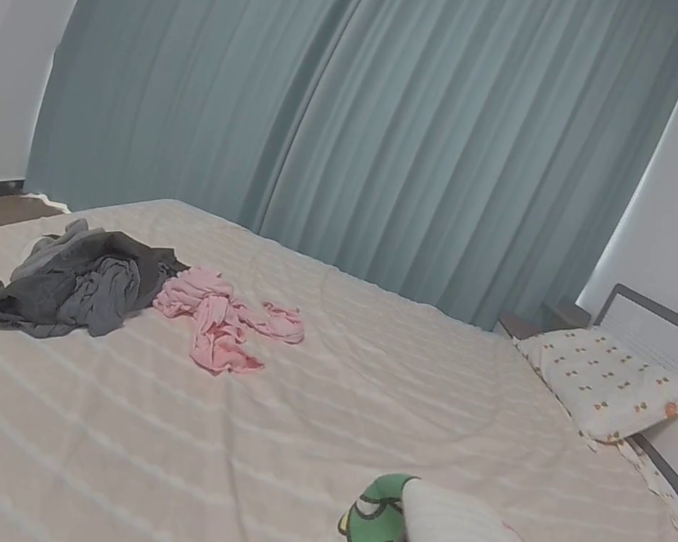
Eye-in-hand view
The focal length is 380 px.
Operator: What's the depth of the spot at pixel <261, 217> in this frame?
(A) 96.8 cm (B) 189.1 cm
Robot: (B)
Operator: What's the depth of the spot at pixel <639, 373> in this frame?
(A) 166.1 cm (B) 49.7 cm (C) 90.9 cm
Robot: (C)
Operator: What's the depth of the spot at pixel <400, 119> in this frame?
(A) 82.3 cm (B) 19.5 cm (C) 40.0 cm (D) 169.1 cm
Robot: (D)
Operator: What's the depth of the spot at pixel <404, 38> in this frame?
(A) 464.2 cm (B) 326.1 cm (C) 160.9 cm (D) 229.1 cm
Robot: (C)
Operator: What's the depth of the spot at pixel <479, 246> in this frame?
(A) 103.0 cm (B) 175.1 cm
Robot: (B)
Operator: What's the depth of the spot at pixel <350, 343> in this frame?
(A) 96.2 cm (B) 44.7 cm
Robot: (A)
